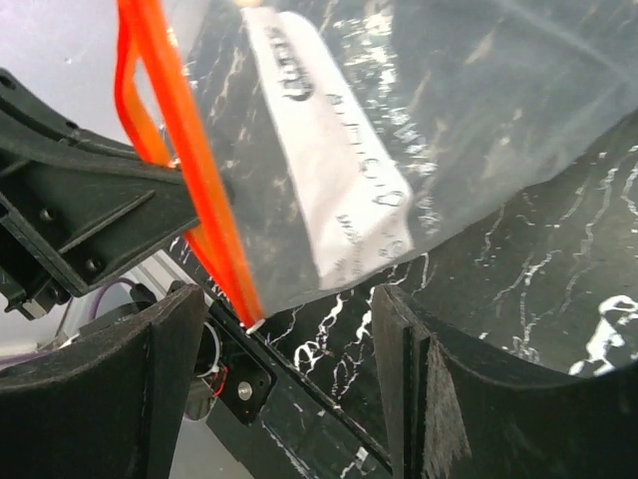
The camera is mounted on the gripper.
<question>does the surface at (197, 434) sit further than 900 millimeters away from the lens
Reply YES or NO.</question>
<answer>NO</answer>
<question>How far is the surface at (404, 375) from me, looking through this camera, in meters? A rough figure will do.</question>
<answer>about 0.10 meters</answer>
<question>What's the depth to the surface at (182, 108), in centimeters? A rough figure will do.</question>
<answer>about 13 centimeters</answer>
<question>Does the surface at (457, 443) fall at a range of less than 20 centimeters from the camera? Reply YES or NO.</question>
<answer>YES</answer>
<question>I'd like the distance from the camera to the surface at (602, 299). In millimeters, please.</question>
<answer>about 307 millimeters</answer>
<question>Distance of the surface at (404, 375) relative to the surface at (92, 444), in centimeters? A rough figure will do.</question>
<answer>about 6 centimeters</answer>
